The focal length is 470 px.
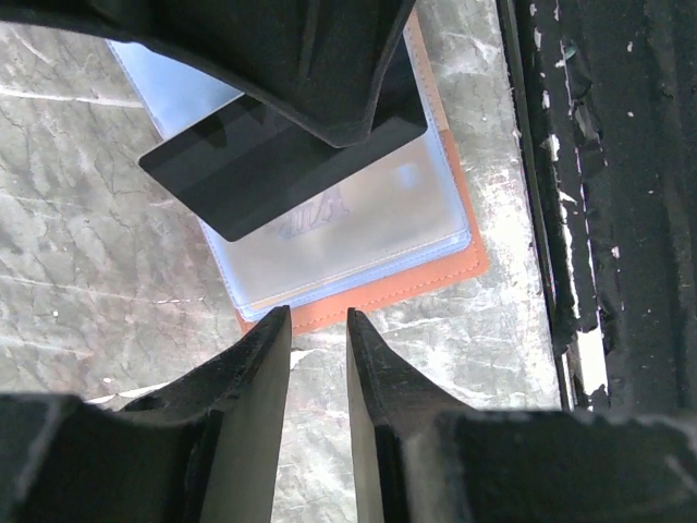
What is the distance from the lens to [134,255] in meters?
0.193

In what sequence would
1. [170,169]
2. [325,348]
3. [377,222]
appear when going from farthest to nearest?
[325,348], [377,222], [170,169]

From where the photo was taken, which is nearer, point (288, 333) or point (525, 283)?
point (288, 333)

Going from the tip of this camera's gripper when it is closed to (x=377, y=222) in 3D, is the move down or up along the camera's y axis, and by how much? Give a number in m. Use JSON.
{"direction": "up", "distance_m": 0.033}

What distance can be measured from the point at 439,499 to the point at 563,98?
0.181m

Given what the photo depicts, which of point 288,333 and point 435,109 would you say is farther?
point 435,109

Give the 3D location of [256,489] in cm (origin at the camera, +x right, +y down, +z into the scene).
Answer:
(-1.8, 4.6, 9.3)

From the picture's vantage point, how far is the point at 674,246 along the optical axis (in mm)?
193

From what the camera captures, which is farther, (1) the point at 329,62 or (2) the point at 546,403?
(2) the point at 546,403

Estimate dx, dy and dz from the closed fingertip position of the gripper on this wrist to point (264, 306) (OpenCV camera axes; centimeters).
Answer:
(-2.4, 0.0, 3.9)

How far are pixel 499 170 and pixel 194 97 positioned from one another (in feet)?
0.394

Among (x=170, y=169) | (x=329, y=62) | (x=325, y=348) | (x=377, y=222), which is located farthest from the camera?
(x=325, y=348)

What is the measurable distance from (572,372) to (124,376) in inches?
7.75

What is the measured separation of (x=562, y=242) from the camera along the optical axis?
193mm

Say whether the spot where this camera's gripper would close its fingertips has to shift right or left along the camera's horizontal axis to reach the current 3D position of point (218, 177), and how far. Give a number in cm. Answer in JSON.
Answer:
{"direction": "left", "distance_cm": 3.3}

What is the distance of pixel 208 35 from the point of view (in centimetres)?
10.2

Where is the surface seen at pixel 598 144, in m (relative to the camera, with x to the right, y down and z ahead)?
(0.097, -0.046, 0.184)

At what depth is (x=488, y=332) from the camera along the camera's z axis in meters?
0.202

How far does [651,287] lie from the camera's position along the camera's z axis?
197 mm

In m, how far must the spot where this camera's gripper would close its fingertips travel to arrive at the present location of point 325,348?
0.057

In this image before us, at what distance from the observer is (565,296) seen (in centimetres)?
19.8

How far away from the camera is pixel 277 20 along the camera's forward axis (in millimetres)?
106

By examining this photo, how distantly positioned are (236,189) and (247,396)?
0.310 feet

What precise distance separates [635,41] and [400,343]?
14.7 centimetres

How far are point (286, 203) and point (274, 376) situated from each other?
78 mm

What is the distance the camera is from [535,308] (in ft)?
0.655

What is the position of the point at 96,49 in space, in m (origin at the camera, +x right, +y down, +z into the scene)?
(-0.096, -0.081, 0.176)
